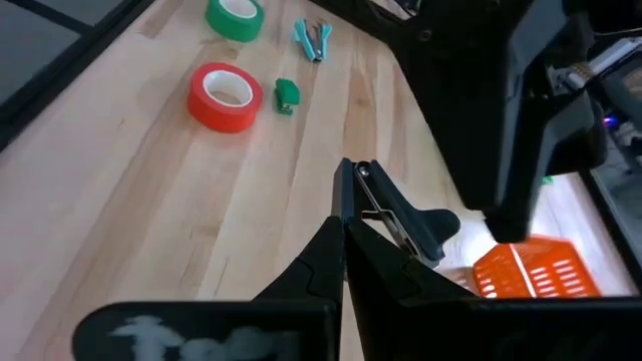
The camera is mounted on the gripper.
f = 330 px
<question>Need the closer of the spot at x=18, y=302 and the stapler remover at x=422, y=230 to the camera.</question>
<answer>the stapler remover at x=422, y=230</answer>
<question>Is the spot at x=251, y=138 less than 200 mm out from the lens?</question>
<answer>no</answer>
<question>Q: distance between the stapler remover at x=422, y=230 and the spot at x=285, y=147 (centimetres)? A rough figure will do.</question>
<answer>20 cm</answer>
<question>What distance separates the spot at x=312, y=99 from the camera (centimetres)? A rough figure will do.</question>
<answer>36 cm</answer>
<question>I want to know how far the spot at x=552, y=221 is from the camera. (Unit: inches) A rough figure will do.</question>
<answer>18 in</answer>
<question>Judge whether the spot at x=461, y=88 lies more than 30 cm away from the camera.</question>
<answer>no</answer>
